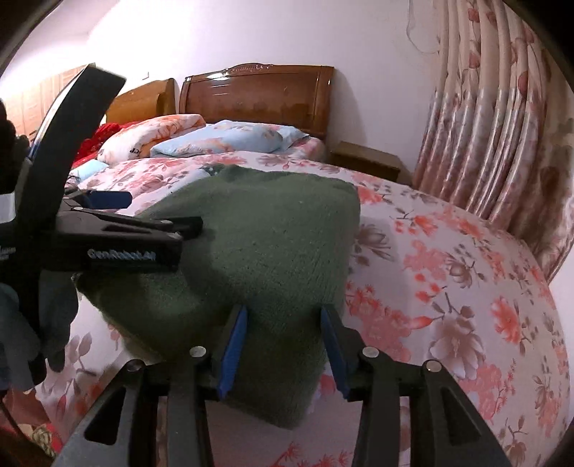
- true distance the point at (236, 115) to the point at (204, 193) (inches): 72
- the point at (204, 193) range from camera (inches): 8
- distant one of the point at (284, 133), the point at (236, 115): point at (236, 115)
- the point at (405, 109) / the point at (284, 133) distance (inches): 36
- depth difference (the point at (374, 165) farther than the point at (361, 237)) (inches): 39
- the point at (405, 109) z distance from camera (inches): 46
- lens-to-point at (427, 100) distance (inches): 41
